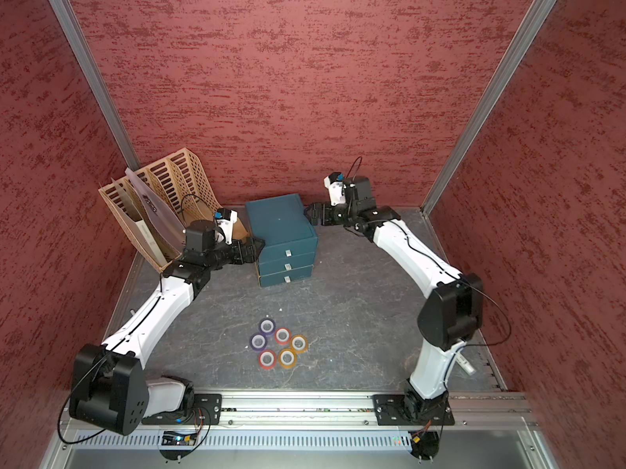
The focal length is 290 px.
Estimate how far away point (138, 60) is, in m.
0.82
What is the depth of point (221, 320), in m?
0.92
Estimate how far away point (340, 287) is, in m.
1.00
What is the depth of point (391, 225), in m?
0.61
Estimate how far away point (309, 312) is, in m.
0.93
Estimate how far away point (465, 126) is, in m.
0.97
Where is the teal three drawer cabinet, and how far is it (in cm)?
(287, 254), 85.0 cm
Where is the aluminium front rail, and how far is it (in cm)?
(276, 412), 76.8 cm
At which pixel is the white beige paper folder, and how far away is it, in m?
(136, 216), 0.786 m
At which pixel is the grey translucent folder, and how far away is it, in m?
(172, 229), 1.148 m
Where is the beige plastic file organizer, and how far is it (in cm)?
(155, 208), 107.1 cm
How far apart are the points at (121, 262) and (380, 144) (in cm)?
103.1
